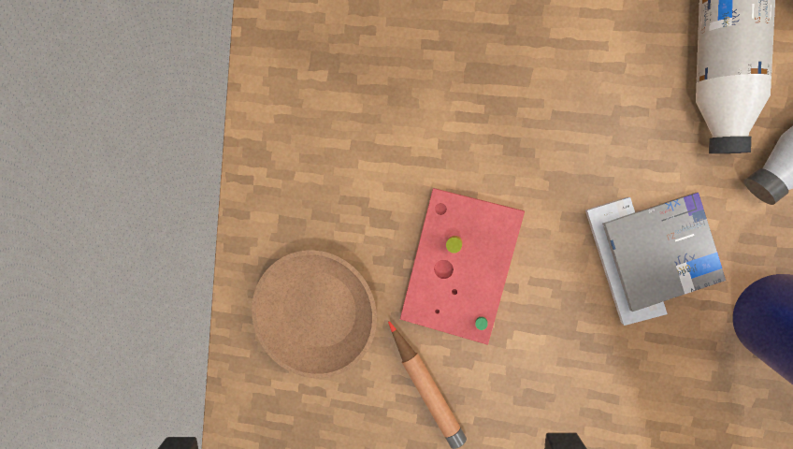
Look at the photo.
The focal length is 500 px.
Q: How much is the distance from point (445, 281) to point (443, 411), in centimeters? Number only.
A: 13.0
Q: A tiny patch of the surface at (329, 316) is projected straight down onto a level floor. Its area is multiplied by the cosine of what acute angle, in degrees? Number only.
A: 0
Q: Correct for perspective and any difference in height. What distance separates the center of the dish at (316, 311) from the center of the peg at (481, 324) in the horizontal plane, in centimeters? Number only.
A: 16.8
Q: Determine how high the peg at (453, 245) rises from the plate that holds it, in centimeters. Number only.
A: 1.7
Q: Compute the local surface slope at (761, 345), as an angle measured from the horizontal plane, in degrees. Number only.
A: 86
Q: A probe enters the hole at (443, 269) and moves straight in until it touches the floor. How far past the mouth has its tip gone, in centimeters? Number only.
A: 0.9
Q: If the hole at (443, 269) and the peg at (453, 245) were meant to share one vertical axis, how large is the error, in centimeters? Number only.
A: 2.8
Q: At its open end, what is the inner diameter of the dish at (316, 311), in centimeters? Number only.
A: 12.2
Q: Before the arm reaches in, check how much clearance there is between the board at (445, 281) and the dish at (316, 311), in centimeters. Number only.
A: 2.4
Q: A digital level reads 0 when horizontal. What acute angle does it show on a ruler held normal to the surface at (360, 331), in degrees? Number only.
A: 50
